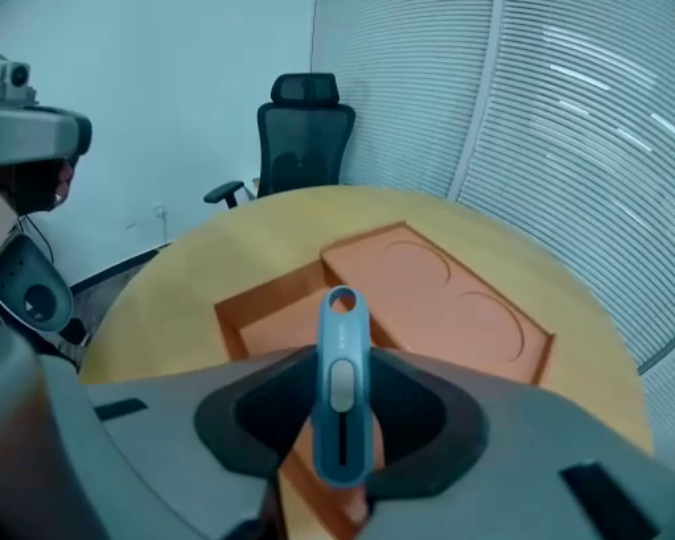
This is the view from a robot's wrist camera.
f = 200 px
Of point (299, 149) and the blue utility knife near (341, 382), the more distant from the viewpoint is point (299, 149).
Measured from the camera, point (317, 168) is 97 cm away.
The z-distance from the camera to point (196, 106) is 89 cm.
The estimated depth of point (215, 101) from the camera is 94 cm.
The distance of the blue utility knife near (341, 382) from point (198, 128) is about 162 cm.
